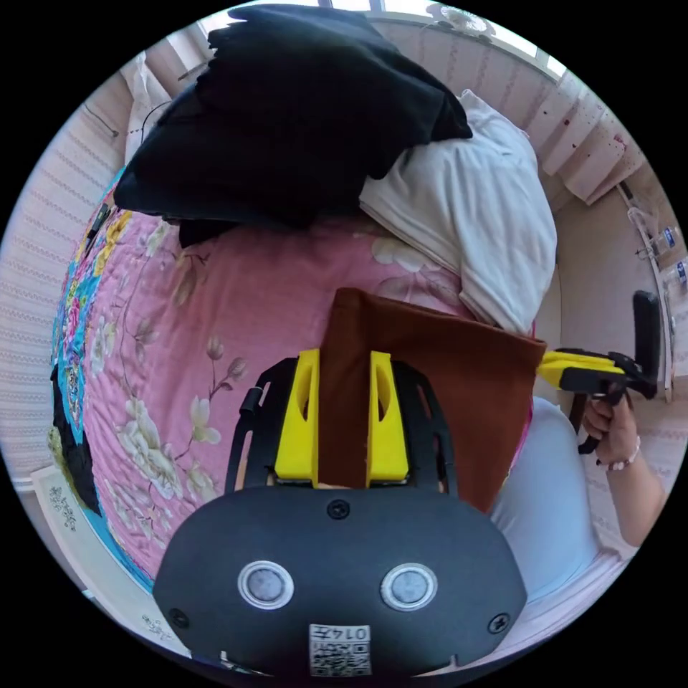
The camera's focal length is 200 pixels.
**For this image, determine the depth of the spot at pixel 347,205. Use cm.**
19.8 cm

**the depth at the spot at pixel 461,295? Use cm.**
16.1 cm

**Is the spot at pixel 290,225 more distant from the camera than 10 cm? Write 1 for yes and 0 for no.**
1

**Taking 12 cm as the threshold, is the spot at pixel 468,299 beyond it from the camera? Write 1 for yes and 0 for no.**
1

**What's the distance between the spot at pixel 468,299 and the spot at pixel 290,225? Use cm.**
20.7 cm

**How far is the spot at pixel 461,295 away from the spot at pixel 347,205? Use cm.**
16.0 cm

